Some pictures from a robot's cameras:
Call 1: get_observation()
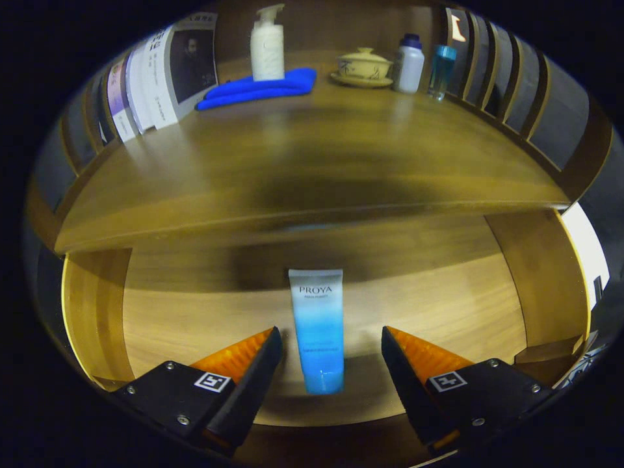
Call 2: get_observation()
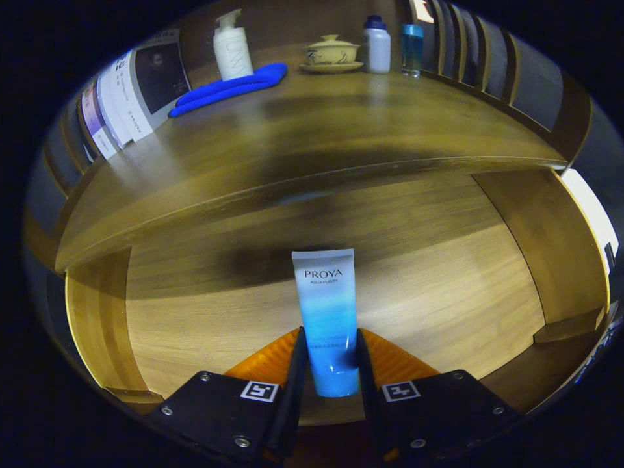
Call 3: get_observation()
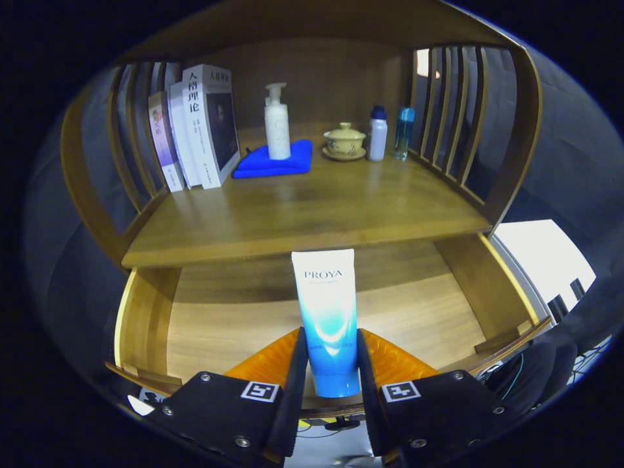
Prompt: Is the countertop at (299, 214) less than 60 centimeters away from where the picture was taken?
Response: Yes

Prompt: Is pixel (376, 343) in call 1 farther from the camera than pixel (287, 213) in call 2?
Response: No

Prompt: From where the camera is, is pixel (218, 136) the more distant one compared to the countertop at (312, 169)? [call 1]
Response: Yes

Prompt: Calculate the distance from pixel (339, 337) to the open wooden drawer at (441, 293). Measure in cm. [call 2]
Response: 11.1

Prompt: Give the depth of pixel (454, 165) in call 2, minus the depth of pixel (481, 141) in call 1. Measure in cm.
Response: -5.8

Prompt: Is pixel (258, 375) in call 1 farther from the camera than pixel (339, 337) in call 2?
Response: No

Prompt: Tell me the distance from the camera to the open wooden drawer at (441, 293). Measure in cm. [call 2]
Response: 15.8

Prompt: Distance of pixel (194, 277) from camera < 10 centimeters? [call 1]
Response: No

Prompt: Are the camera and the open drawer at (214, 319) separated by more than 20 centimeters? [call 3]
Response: Yes

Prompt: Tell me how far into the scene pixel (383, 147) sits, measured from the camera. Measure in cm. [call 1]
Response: 11.8

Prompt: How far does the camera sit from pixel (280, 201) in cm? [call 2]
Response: 8.6

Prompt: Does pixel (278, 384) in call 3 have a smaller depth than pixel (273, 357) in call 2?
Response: Yes

